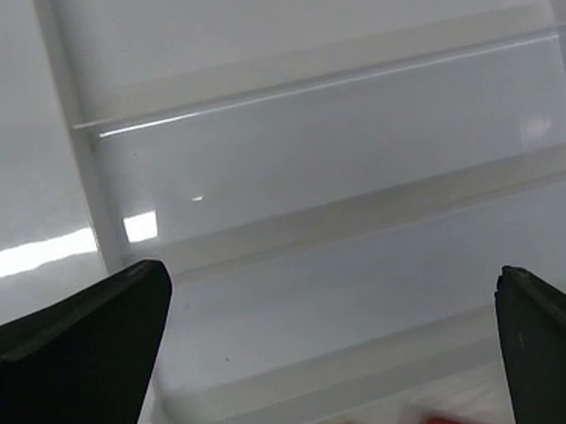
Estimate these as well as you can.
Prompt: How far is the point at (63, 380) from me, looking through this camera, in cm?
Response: 10.2 centimetres

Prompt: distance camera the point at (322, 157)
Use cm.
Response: 31.7 centimetres

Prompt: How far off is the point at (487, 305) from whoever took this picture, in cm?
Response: 32.9 centimetres

